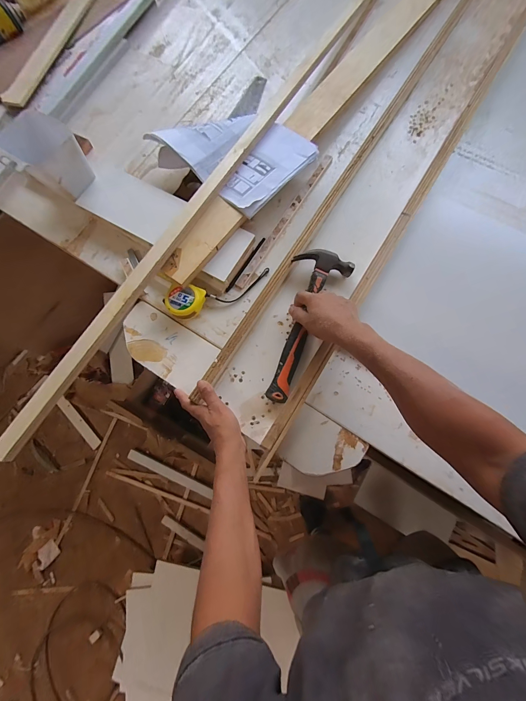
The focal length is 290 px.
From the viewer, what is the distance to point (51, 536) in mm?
1201

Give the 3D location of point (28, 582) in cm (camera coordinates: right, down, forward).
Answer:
(-95.3, 94.1, 116.2)

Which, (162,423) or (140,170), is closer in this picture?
(140,170)

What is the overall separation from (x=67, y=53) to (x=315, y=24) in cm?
61.1

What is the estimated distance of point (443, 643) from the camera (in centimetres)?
20.4

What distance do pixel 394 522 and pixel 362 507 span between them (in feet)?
0.368

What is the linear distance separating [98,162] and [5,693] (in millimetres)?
1864

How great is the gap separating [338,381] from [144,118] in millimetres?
735

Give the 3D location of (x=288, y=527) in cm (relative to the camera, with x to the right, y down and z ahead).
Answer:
(10.2, 71.3, 115.0)

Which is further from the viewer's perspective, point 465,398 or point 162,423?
point 162,423

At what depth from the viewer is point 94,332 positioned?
1.488 feet

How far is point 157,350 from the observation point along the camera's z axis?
20.85 inches

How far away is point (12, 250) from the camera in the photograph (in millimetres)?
1141

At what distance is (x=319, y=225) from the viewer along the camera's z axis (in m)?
0.535

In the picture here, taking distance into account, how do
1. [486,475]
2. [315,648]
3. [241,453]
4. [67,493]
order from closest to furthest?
1. [315,648]
2. [486,475]
3. [241,453]
4. [67,493]

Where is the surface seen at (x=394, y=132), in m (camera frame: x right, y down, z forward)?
(0.279, -0.461, 0.604)

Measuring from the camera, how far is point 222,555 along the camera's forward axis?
334 mm

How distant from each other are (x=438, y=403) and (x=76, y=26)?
1179mm

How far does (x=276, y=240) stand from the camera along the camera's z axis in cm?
57.0

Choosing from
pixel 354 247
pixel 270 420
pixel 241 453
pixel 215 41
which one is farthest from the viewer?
pixel 215 41

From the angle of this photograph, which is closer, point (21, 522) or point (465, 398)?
point (465, 398)

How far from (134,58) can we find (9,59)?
32.0 cm

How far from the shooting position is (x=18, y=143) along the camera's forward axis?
1.657ft
